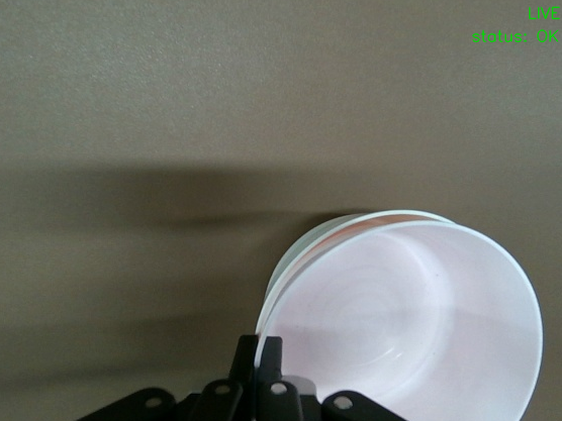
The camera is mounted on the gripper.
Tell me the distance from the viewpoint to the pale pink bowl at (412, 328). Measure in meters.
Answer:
Around 0.200 metres
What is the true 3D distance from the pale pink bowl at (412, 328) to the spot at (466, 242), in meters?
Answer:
Around 0.062 metres
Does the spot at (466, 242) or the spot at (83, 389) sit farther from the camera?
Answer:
The spot at (83, 389)
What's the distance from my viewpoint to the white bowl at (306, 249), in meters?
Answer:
Around 0.169 metres
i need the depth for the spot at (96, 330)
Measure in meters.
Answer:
Around 0.183 metres
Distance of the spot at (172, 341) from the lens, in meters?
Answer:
Around 0.193 metres
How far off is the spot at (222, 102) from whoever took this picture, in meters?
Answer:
Around 0.173 metres
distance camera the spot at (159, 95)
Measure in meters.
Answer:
Around 0.166 metres
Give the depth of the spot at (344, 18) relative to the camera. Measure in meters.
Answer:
Around 0.177 metres
